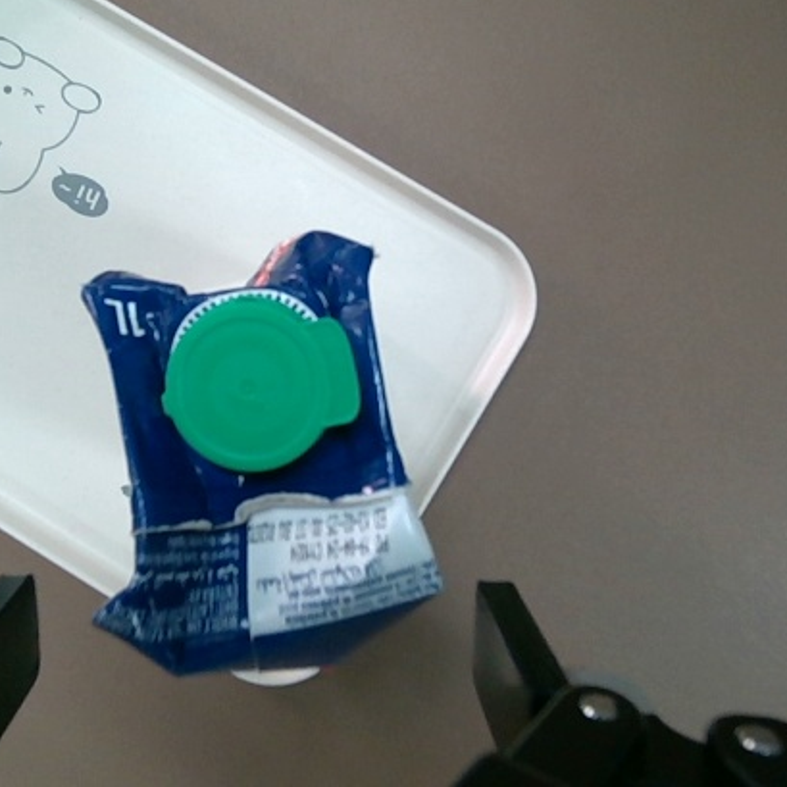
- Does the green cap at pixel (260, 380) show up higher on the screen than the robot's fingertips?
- yes
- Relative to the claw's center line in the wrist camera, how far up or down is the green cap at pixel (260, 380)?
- 54mm up
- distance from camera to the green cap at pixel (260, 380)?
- approximately 133mm
